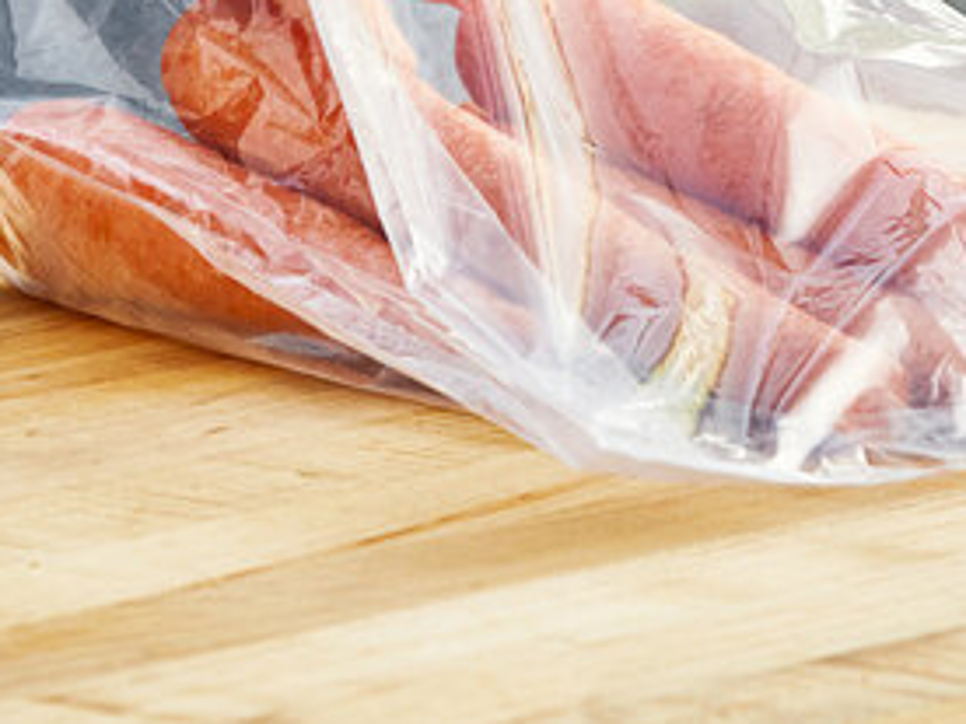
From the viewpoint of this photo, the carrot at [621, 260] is one hundred forty-six centimetres away.
